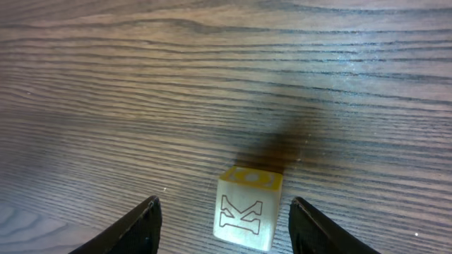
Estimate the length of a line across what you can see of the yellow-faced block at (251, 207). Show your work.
Real size ≈ 2.9 cm
Edges: (216, 202), (277, 212)
Size in pixels = √((277 - 216)² + (212 - 202)²) = 62 px
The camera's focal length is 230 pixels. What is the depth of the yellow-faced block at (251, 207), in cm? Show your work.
Depth = focal length · real size / size in pixels = 230 · 2.9 / 62 = 10.8 cm
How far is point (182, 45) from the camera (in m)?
0.146
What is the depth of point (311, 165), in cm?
12.6
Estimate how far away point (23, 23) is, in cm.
18.9
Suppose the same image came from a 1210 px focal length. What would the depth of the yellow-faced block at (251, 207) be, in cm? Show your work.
Depth = focal length · real size / size in pixels = 1210 · 2.9 / 62 = 56.6 cm
